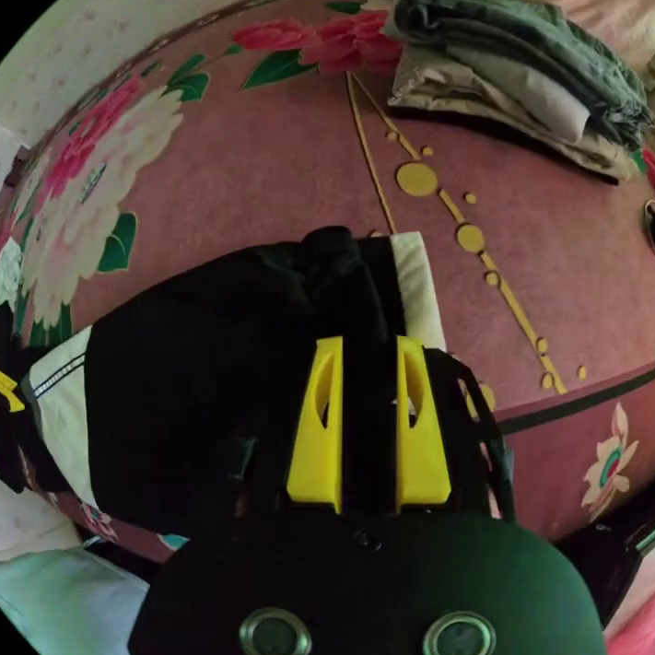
Could you estimate how far the bedspread at pixel (291,170) is from the camera? Roughly is fine.

Approximately 13in.

The surface at (500,272) and the surface at (157,184): which of them is farther from the lens?

The surface at (157,184).

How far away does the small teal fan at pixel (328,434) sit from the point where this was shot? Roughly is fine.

Not in view.

